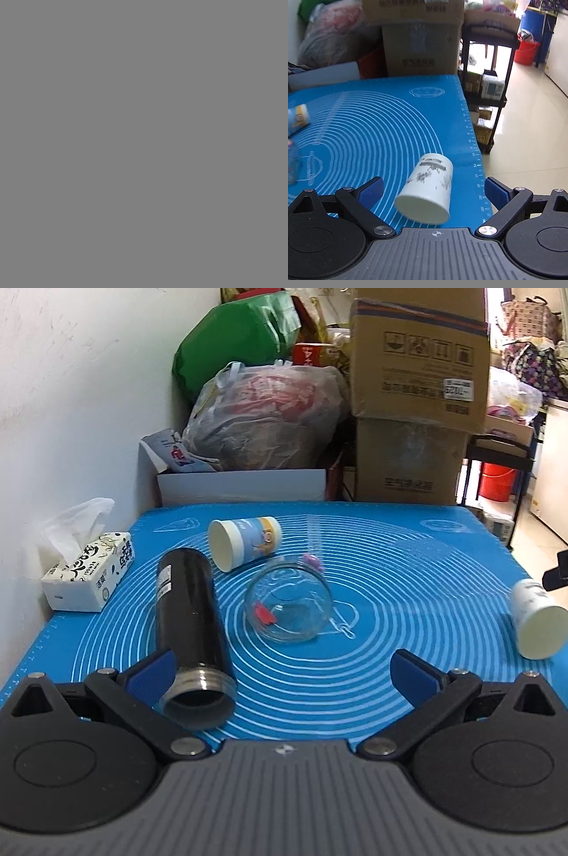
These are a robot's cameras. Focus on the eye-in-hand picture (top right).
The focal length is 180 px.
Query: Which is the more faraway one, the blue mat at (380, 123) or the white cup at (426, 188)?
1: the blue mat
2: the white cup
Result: 1
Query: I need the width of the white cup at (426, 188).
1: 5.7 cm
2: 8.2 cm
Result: 1
